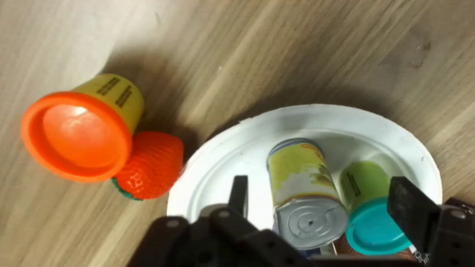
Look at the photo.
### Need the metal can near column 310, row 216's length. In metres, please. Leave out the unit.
0.076

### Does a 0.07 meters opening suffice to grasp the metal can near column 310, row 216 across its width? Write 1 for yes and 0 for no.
1

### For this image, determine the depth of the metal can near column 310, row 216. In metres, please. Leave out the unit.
0.177

